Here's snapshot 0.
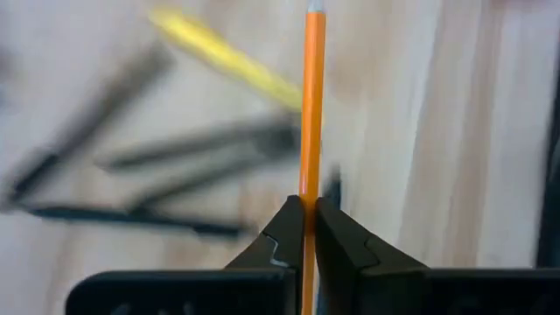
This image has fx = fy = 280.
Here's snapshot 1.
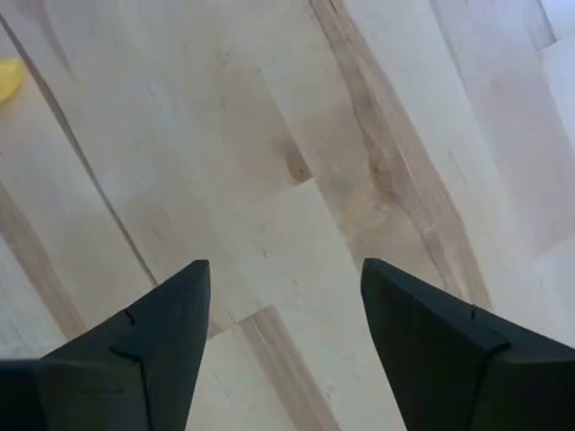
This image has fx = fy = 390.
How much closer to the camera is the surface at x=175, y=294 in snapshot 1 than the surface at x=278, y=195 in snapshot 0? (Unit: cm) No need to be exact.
17 cm.
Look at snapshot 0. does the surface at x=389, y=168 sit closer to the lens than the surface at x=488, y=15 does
Yes.
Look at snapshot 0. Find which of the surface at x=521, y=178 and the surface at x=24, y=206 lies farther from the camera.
The surface at x=521, y=178.
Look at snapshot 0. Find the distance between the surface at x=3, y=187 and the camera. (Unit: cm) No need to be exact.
20 cm.
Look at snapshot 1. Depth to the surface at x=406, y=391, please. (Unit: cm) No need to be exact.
9 cm.
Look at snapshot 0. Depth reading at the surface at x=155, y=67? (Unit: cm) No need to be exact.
25 cm.
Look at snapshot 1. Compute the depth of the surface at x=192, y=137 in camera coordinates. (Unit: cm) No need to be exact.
17 cm.
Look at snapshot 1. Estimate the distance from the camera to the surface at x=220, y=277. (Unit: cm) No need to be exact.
18 cm.
